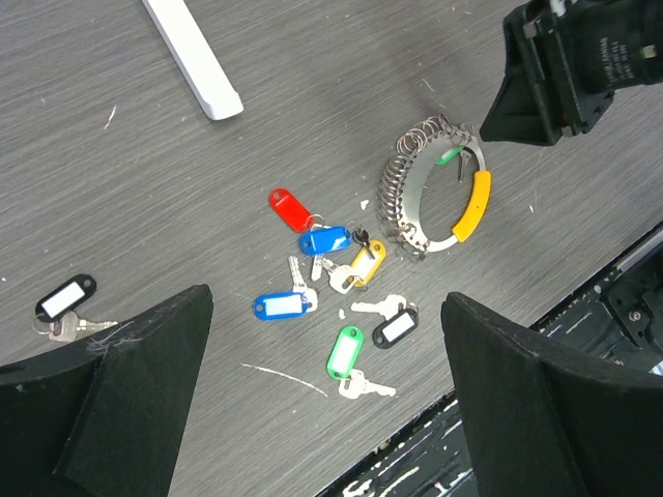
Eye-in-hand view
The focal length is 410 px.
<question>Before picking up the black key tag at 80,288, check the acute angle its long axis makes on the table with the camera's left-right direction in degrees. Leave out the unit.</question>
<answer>40</answer>
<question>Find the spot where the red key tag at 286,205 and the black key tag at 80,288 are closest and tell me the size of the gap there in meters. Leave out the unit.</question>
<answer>0.16</answer>
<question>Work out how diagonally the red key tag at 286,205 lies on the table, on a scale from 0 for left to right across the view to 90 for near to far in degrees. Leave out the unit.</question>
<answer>44</answer>
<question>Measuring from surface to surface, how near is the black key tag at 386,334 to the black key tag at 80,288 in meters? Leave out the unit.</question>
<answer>0.24</answer>
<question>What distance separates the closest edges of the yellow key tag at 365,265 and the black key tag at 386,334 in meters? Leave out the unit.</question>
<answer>0.04</answer>
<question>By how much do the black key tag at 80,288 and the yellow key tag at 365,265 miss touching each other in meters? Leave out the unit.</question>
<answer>0.21</answer>
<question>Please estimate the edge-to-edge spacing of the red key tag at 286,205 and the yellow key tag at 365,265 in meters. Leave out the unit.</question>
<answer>0.05</answer>
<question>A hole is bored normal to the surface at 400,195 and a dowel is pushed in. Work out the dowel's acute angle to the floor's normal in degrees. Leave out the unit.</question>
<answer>3</answer>
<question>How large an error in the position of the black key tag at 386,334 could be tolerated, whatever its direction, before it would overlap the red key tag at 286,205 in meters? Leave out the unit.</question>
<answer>0.11</answer>
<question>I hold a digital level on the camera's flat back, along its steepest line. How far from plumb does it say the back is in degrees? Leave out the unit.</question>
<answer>75</answer>
